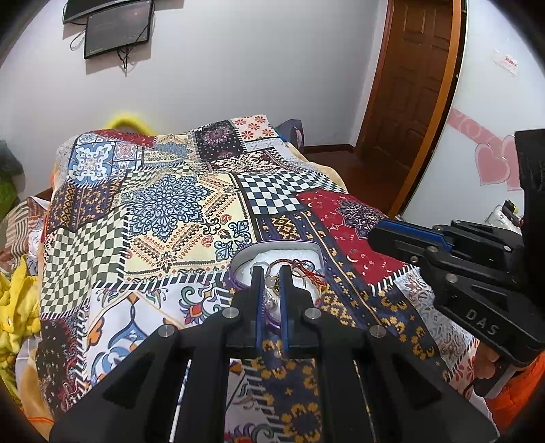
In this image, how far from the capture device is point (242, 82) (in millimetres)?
1163

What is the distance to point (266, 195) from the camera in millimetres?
324

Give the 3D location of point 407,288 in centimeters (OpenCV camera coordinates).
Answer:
(16.6, 8.5, 21.0)

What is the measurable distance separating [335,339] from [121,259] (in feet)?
0.797

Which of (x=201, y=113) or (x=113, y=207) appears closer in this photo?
(x=113, y=207)

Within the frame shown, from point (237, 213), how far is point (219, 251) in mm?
63

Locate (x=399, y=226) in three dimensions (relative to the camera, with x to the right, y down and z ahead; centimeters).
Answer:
(8.6, 0.5, 12.6)

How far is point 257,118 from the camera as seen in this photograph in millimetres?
697

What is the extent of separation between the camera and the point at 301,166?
0.539 meters

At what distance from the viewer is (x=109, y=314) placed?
0.457 ft

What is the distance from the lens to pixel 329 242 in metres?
0.269

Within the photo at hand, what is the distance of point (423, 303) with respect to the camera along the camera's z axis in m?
0.191

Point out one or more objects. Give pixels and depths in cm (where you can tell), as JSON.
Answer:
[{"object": "patchwork bedspread", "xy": [176, 204], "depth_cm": 27.0}, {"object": "small metal ring", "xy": [271, 280]}, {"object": "wooden door", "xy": [415, 88], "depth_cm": 118.6}, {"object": "purple heart-shaped tin", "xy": [308, 246], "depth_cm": 22.7}]

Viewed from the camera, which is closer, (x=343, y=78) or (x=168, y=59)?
(x=168, y=59)

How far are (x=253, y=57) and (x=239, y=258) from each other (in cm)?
139.8

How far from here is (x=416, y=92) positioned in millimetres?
1201

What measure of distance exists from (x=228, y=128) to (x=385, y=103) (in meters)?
1.670
